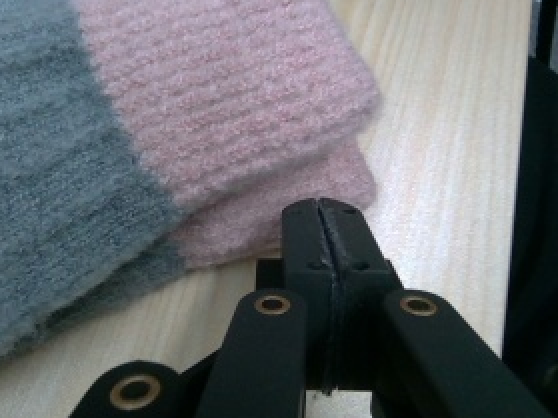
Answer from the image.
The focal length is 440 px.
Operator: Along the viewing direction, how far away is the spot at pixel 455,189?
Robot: Roughly 134 mm.
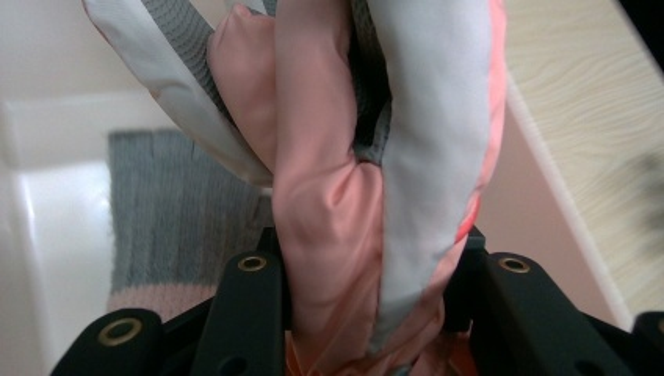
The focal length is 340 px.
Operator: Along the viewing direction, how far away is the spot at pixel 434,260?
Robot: Roughly 70 mm.
